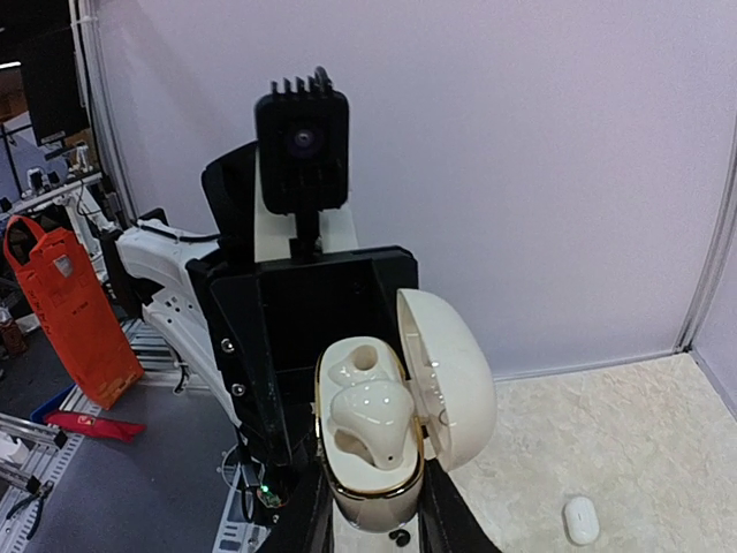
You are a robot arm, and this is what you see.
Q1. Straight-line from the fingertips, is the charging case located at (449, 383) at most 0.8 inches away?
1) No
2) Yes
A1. 1

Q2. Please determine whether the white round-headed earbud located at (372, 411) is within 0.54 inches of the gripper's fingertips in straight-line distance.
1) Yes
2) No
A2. 2

